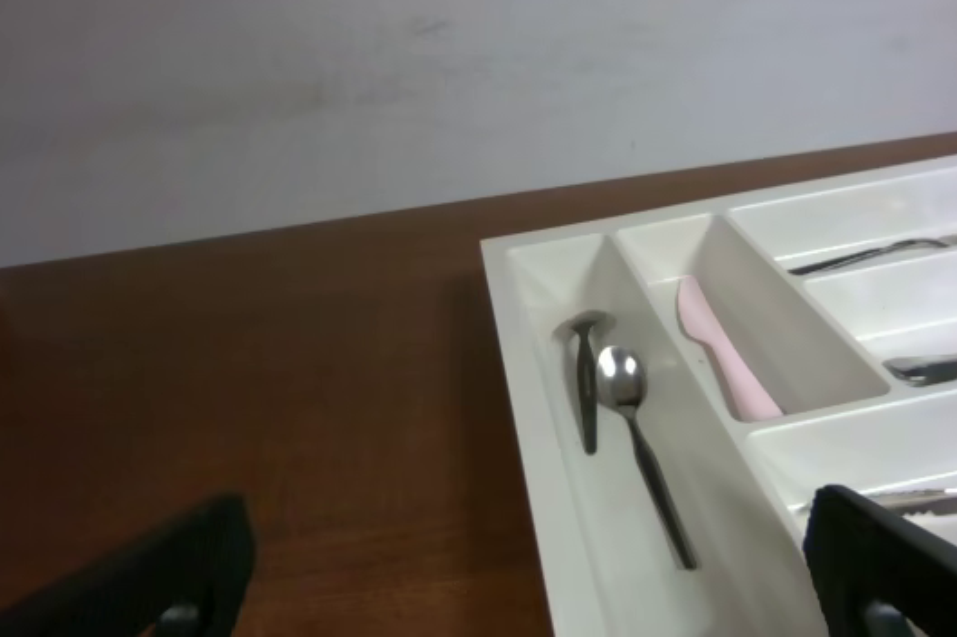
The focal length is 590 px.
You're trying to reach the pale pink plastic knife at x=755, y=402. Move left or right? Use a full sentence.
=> To reach the pale pink plastic knife at x=755, y=402, the hand has to go right.
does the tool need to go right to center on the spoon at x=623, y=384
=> yes
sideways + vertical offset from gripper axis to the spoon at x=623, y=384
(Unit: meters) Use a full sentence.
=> The in-plane displacement from the gripper axis to the spoon at x=623, y=384 amounts to 0.051 m to the right and 0.111 m down.
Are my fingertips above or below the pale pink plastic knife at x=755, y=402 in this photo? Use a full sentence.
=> The fingertips appear below the pale pink plastic knife at x=755, y=402 in the photo.
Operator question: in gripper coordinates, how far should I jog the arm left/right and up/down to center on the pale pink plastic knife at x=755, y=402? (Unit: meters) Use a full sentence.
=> In the gripper frame, pointing the fingers straight at the pale pink plastic knife at x=755, y=402 calls for a shift of 0.124 m to the right and 0.117 m down.
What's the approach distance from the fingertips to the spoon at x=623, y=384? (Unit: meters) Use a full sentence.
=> Projected onto the approach axis, the distance from the fingertips to the spoon at x=623, y=384 comes to 0.211 m.
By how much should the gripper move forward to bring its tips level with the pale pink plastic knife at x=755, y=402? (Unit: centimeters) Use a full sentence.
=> The gripper's remaining advance to be level with the pale pink plastic knife at x=755, y=402 is 20.2 cm.
